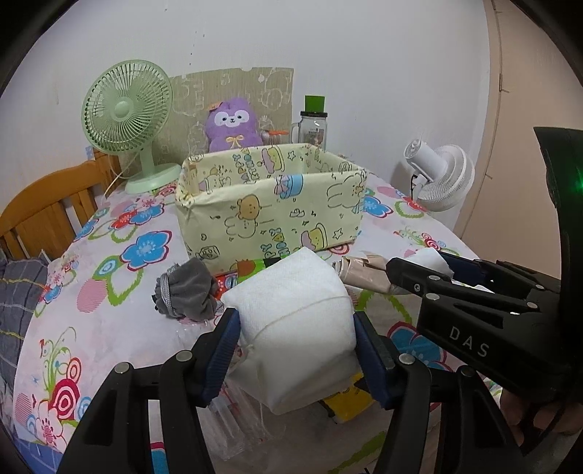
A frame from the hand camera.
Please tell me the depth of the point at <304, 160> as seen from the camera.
About 0.340 metres.

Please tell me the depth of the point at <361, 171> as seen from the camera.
About 0.223 metres.

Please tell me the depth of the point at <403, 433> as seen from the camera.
About 0.040 metres.

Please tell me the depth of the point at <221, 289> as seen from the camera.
About 0.222 metres.

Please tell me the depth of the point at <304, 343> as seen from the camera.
About 0.098 metres.

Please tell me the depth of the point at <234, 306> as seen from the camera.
About 0.121 metres.

